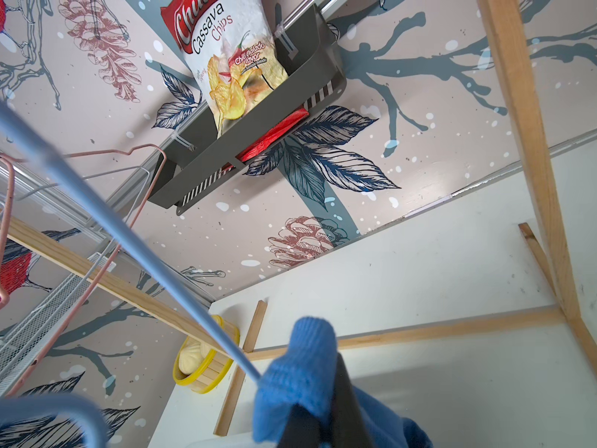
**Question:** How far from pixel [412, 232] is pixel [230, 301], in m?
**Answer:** About 0.605 metres, straight-line.

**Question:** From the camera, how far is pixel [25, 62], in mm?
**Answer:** Around 542 millimetres.

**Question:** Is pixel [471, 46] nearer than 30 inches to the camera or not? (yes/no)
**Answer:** yes

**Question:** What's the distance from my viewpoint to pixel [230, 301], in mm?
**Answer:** About 845 millimetres.

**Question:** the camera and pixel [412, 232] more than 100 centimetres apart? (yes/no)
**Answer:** no

